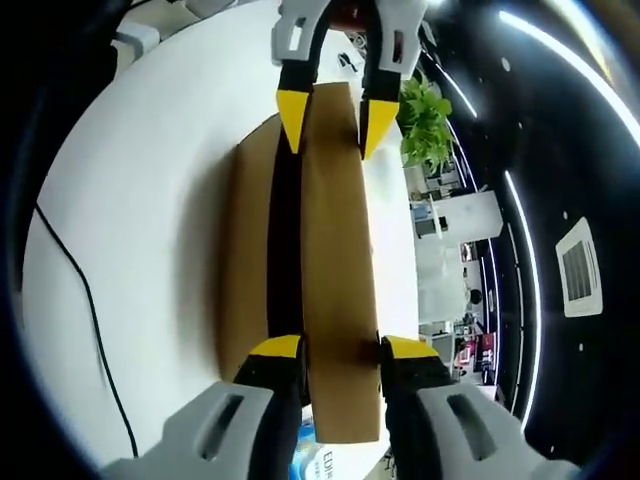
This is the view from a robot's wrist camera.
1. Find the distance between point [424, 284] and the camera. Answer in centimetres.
107.6 centimetres.
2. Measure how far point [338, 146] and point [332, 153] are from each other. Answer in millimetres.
8 millimetres.
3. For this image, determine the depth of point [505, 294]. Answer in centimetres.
351.1 centimetres.
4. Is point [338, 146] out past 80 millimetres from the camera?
Yep.
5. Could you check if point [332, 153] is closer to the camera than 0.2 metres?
Yep.
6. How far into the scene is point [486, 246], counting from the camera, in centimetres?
407.3 centimetres.
